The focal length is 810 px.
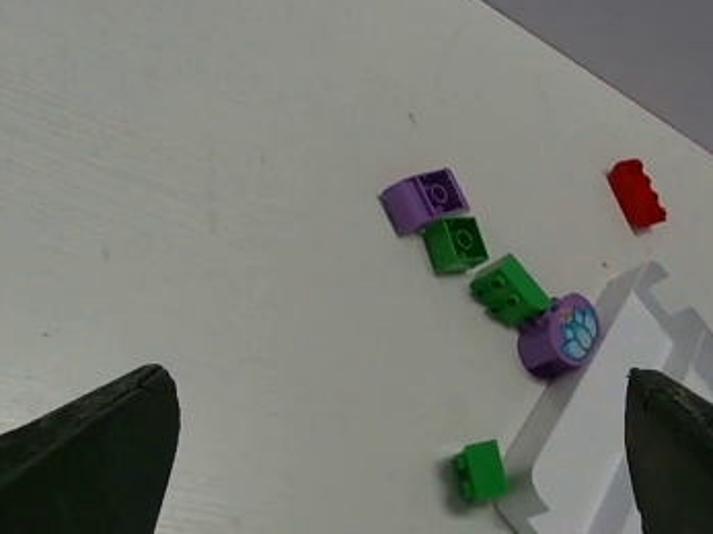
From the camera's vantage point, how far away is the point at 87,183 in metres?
0.418

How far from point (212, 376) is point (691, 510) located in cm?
33.0

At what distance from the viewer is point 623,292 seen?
23.77 inches

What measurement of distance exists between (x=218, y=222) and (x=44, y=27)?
5.30 inches

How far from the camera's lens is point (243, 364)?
0.426 metres

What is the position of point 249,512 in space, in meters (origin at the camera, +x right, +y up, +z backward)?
(-0.052, -0.120, -0.395)

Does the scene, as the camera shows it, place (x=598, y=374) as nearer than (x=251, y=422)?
No

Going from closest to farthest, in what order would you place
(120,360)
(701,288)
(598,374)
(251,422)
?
(120,360)
(251,422)
(598,374)
(701,288)

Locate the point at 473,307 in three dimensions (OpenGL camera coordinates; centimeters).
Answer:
(8.0, -2.7, -54.2)

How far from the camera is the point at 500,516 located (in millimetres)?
482

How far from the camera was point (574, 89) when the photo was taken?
73.3 cm

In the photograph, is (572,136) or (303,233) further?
(572,136)

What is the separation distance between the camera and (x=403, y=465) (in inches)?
18.00

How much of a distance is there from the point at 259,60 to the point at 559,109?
0.304 m

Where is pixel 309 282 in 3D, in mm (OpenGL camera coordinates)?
(-26, -9, -471)

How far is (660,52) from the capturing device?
738mm

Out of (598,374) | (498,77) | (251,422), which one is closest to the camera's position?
(251,422)

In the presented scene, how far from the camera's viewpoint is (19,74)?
1.382 feet

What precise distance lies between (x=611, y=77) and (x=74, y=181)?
54.2cm

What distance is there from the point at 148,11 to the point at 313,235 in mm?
161

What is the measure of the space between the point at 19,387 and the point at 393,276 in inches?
9.11

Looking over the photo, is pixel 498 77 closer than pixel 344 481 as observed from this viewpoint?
No

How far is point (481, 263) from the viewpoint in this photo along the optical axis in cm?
56.3
